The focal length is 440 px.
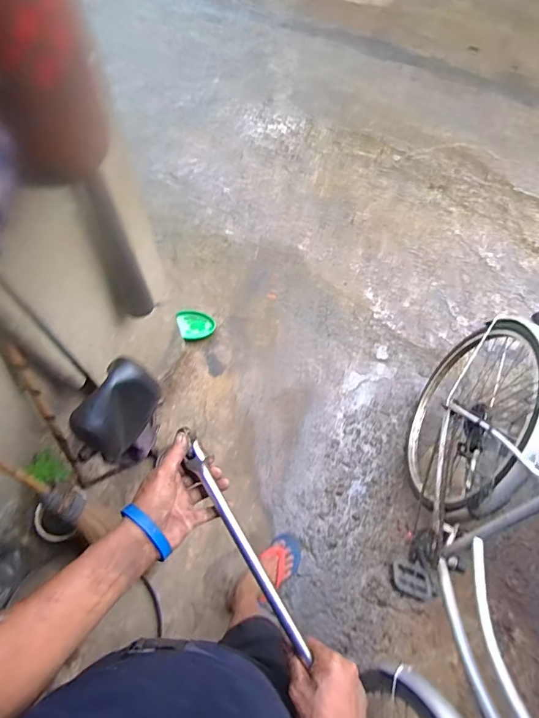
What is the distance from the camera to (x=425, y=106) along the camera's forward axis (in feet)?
7.207

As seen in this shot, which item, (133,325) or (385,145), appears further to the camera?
(385,145)

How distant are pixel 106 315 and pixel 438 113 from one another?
2.013 meters

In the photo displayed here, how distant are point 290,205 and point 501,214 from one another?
947 mm

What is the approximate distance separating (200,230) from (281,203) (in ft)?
1.292

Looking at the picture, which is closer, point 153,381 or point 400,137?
point 153,381

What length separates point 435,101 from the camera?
86.34 inches

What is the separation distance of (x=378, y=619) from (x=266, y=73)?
2568mm

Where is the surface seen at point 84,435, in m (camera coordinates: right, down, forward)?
(-0.381, 0.157, 0.897)

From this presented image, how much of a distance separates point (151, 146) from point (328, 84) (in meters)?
0.969

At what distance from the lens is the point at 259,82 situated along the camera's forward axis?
2341 millimetres

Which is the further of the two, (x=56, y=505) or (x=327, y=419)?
(x=327, y=419)

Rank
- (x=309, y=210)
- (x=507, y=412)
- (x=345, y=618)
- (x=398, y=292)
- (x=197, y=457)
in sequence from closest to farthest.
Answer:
(x=197, y=457)
(x=507, y=412)
(x=345, y=618)
(x=398, y=292)
(x=309, y=210)

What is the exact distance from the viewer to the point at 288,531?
1357 mm

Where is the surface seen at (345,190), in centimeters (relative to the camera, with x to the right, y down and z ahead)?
(35.7, -78.9, 203.9)

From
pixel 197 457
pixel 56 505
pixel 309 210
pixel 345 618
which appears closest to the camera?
pixel 197 457

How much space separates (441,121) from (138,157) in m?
1.499

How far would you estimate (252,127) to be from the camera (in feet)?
7.277

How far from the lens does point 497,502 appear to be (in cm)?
102.6

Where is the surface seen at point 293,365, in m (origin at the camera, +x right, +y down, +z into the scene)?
(0.089, 0.024, 1.605)

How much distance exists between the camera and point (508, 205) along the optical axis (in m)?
1.975

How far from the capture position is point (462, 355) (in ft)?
4.673

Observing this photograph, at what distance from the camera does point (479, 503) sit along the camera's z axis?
1.039 m
